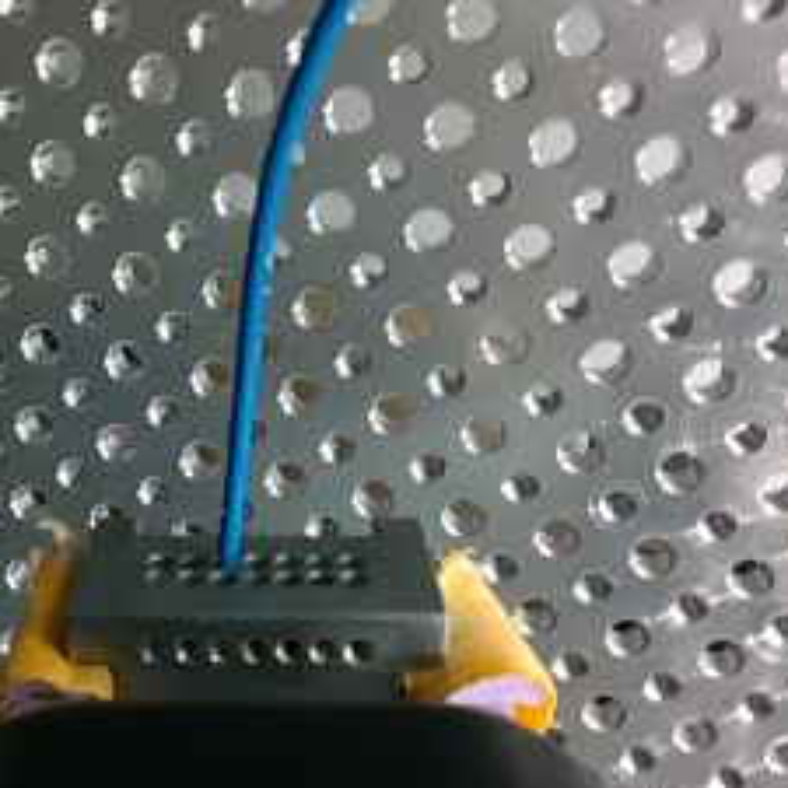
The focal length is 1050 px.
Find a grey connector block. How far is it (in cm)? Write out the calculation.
Position in the image: (302, 628)
Endpoints: (71, 611), (443, 611)
Span in the image = 443 - 71 = 372 px
Physical span: about 4.1 cm
Distance from the camera = focal length * physical span / span in the image = 1050 * 4.1 / 372 = 11.6 cm
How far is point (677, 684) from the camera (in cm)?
23.6
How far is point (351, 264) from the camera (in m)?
0.22
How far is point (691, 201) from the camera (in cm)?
20.2
